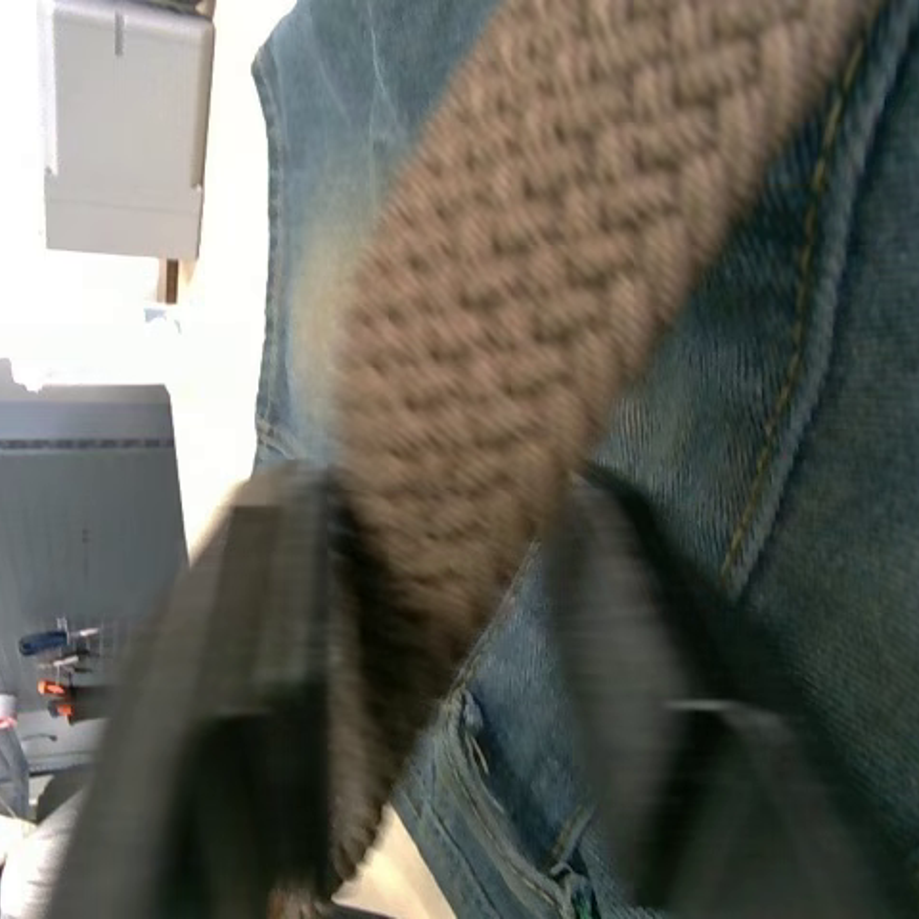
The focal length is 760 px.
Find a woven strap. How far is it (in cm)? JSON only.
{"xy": [604, 134], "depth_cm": 6.8}
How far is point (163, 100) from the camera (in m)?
0.556
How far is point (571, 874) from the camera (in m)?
0.169
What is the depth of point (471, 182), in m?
0.073
